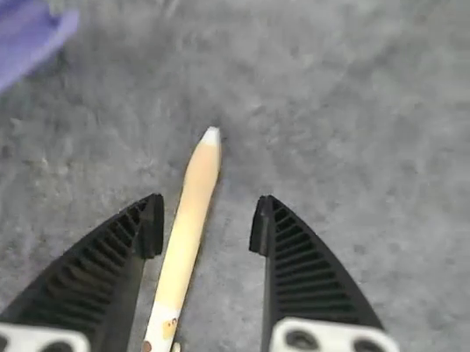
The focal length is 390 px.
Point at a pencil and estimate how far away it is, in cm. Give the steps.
Location: (197, 187)
Edge pixels: (169, 237), (200, 245)
Apparent size = √((200 − 169)² + (245 − 237)²) = 32 px
Physical size ≈ 1.2 cm
Distance from the camera = focal length × physical size / apparent size = 390 × 1.2 / 32 = 14.6 cm
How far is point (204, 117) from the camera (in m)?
0.15
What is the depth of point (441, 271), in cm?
14.6
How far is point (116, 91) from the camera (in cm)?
15.9
